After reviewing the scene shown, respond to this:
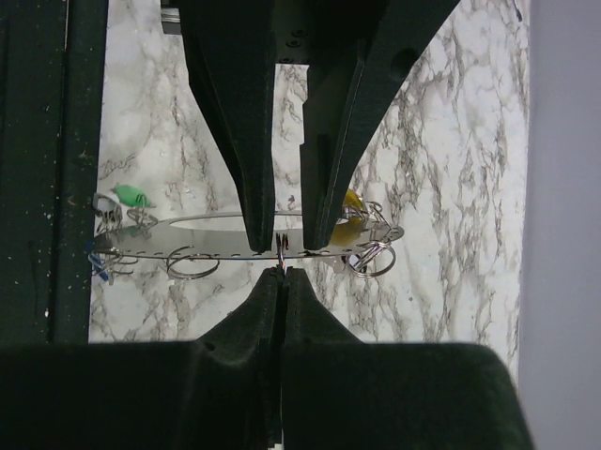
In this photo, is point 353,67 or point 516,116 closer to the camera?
point 353,67

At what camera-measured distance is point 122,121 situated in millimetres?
357

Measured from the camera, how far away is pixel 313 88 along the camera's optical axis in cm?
14.5

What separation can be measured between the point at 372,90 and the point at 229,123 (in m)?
0.043

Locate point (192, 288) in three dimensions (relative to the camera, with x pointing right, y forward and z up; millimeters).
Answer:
(-118, 392, -65)

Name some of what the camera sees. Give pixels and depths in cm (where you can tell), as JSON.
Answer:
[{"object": "small split ring", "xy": [282, 249]}, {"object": "keyring", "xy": [143, 217]}, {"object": "green key", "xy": [131, 197], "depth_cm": 36.2}, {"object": "yellow key", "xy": [353, 201]}]

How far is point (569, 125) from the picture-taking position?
64.6cm

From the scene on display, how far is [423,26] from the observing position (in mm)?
95

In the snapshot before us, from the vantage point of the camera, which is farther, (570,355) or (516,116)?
(516,116)

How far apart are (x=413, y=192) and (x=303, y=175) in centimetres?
42.5

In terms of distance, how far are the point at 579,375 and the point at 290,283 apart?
2.354ft

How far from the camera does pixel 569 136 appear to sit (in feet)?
2.116

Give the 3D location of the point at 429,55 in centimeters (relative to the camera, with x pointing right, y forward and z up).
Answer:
(19.4, 56.2, 26.5)

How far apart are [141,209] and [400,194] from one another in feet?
1.143

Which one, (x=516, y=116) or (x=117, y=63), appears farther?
(x=516, y=116)

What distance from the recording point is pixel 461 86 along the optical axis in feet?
1.970

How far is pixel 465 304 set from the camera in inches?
24.02

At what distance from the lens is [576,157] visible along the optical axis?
634mm
